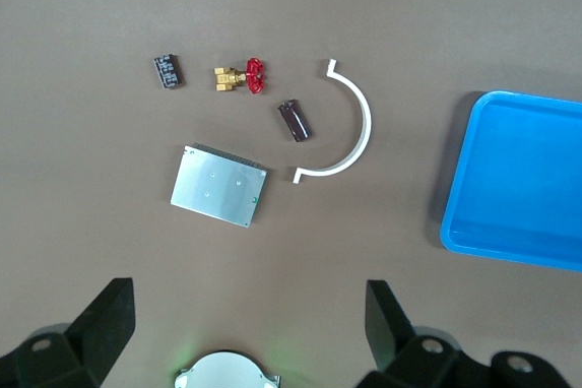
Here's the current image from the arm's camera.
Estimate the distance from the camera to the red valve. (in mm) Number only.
570

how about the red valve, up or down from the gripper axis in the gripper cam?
up

